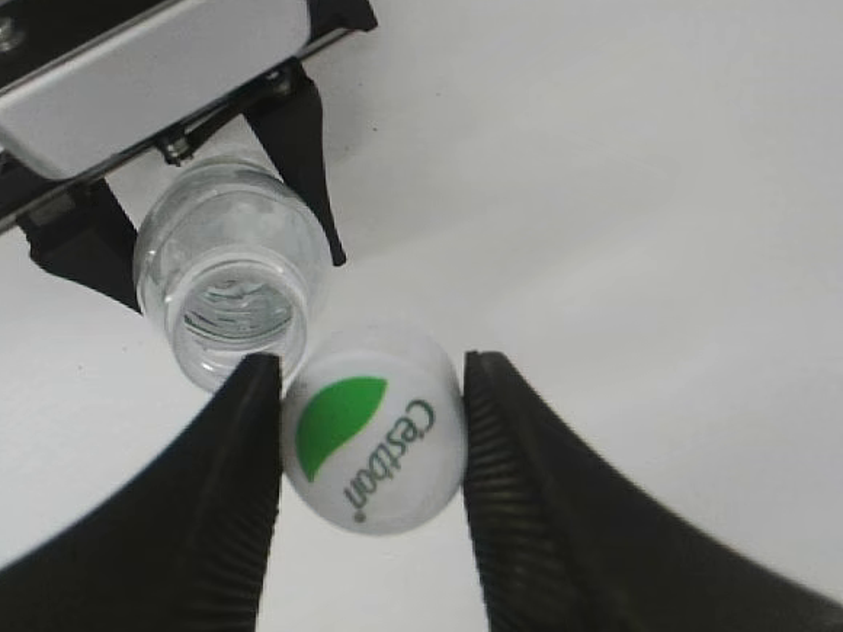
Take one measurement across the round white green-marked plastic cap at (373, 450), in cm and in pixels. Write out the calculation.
Real span ≈ 3.4 cm
Endpoints: (373, 327), (373, 535)
Apparent span = 535 − 327 = 208 px
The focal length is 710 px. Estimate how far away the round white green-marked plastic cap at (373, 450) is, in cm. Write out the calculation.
Distance from the camera = focal length × real span / apparent span = 710 × 3.4 / 208 = 11.6 cm
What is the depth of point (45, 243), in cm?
22.7
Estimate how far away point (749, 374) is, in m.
0.392
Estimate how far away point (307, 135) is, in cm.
23.9
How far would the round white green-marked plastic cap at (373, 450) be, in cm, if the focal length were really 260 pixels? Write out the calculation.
Distance from the camera = focal length × real span / apparent span = 260 × 3.4 / 208 = 4.2 cm
